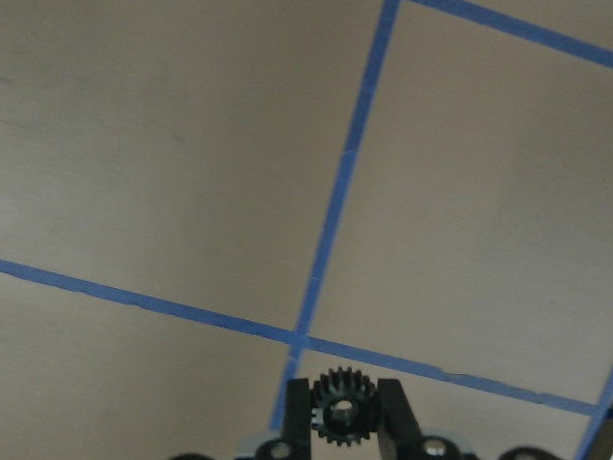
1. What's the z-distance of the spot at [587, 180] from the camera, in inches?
Its depth is about 13.2 in.
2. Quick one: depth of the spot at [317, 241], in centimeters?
33.6 cm or so.
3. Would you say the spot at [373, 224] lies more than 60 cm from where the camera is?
no
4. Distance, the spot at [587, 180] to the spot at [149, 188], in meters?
0.301 m or so.
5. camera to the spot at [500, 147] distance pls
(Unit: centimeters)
32.6 cm or so.
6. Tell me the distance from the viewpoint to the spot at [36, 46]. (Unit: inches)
It's roughly 11.8 in from the lens.
